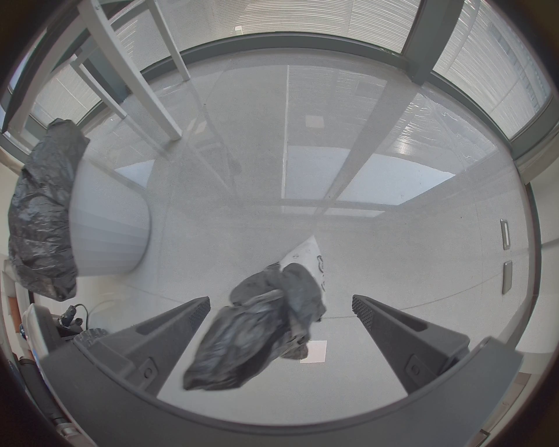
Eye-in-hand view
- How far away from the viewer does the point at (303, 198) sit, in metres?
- 0.248 metres.
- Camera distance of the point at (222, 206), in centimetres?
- 25.5 centimetres.
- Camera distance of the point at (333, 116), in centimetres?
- 28.9 centimetres.
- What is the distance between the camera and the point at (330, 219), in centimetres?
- 23.7 centimetres.
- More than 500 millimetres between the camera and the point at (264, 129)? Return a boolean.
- False
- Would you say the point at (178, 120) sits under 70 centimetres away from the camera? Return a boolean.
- True
